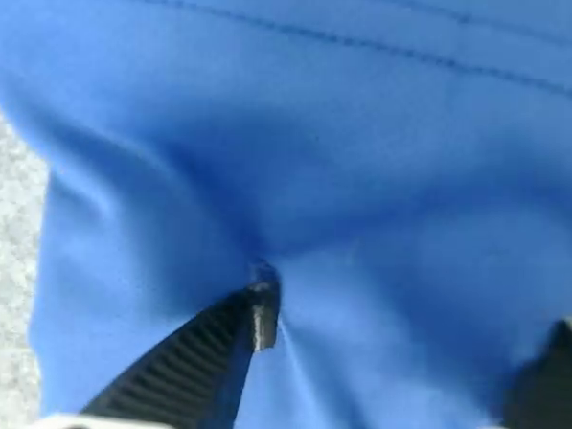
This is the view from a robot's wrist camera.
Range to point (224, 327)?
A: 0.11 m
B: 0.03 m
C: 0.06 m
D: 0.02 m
A: 0.11 m
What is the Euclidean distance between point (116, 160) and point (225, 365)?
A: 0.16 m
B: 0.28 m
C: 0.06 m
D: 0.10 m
C: 0.06 m
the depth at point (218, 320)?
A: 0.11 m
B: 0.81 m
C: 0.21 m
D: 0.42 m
A: 0.11 m
